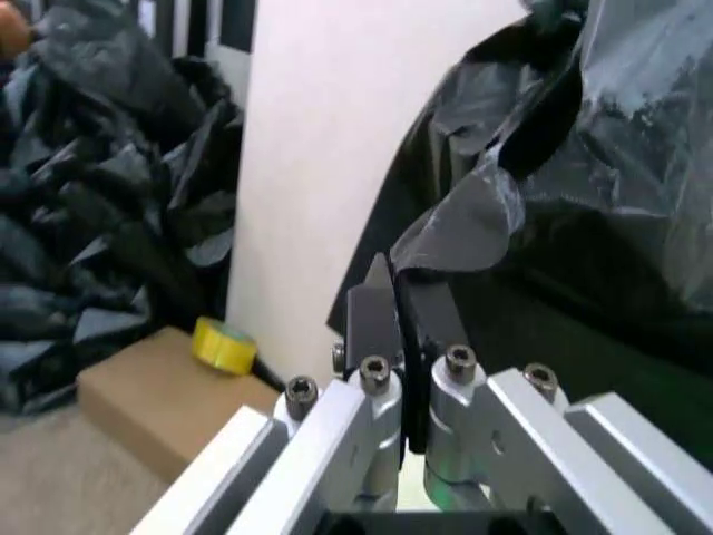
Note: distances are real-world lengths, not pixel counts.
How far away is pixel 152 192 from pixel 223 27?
2.564ft

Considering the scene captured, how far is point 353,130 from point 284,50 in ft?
0.629

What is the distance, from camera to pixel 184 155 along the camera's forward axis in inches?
29.76

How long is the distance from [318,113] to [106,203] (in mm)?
391

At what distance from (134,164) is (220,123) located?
26.0cm

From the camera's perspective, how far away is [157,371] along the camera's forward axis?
2.055 feet

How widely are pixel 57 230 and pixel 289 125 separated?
0.429 metres

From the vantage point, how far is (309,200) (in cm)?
62.9

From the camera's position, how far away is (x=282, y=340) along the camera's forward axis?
27.69 inches

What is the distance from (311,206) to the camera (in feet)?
2.055

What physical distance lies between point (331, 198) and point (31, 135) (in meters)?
0.572

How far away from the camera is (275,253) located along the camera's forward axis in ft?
2.274

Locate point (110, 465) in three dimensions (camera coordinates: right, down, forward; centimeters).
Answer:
(-36.2, 22.0, 53.8)

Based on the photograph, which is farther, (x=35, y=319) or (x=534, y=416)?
(x=35, y=319)

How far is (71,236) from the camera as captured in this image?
638 millimetres

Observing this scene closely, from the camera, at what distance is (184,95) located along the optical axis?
2.951ft

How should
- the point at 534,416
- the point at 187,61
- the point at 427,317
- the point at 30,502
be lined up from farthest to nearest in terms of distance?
the point at 187,61 → the point at 30,502 → the point at 427,317 → the point at 534,416

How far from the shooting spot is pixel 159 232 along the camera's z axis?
0.681 m

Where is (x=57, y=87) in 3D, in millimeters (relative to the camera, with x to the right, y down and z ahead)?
(-560, -259, 682)

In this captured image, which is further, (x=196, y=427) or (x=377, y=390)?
(x=196, y=427)

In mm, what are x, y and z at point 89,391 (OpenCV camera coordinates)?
(-423, 148, 578)

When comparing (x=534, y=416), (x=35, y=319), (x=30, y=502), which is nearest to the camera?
(x=534, y=416)

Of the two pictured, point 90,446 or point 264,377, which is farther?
point 264,377
